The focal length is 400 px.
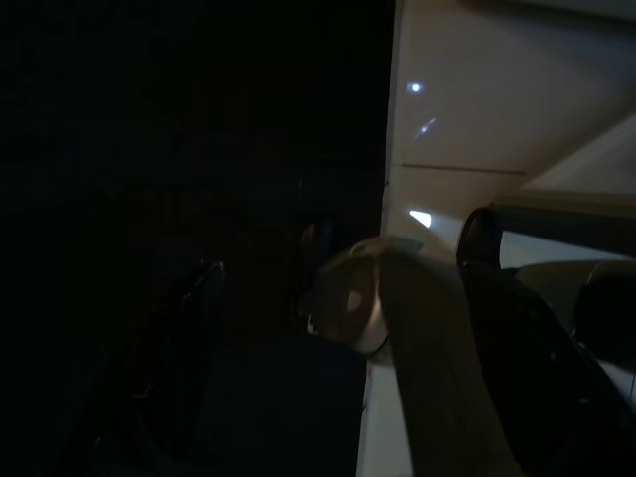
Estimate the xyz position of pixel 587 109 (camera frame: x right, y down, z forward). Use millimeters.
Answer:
(528, -254, 774)

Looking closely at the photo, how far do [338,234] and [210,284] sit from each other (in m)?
0.536

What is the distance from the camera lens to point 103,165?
55.3 cm

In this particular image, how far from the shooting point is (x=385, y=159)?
0.623 m

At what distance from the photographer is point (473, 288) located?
100 millimetres

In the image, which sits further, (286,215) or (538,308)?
(286,215)

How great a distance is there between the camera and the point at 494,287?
9.2 cm

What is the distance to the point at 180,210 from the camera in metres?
0.585

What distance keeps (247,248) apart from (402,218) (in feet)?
0.850

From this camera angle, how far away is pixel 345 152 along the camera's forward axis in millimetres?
616

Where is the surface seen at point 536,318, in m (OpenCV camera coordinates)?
(0.044, 0.016, 0.080)

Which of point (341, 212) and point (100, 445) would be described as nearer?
point (100, 445)

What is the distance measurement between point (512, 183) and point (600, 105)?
0.981 feet

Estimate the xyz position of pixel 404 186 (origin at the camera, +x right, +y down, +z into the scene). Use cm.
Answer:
(14.3, -8.7, 65.8)

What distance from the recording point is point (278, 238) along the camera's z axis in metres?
0.614

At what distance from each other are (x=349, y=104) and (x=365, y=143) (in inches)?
2.49

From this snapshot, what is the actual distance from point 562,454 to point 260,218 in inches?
21.89

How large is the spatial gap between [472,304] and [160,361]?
73 mm

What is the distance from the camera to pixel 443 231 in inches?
26.59

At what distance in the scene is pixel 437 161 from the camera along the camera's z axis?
65.9 cm

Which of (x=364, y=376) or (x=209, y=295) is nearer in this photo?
(x=209, y=295)
